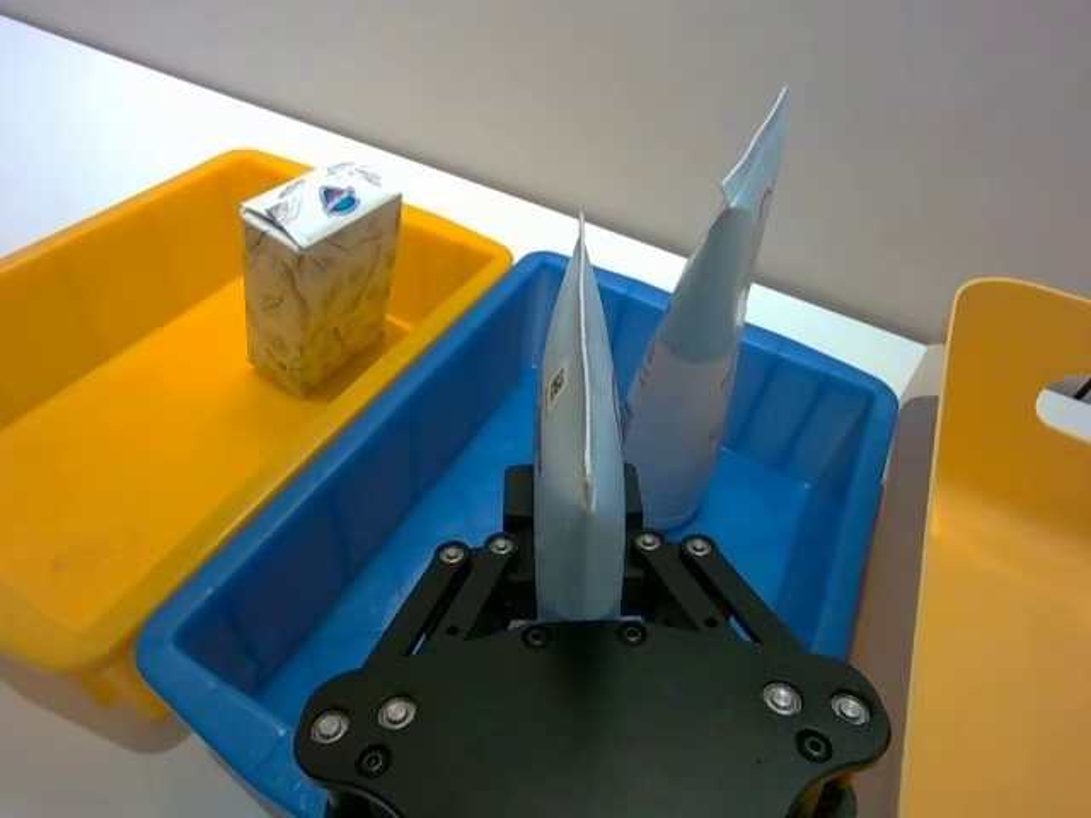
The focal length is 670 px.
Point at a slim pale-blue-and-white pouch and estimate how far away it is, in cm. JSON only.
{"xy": [577, 462], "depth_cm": 13.5}
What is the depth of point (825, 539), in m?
0.245
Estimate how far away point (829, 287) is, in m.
0.445
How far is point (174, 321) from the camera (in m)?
0.334
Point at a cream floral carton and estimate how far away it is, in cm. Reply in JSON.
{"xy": [317, 273], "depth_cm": 25.6}
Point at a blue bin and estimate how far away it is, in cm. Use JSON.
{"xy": [392, 512], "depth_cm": 25.7}
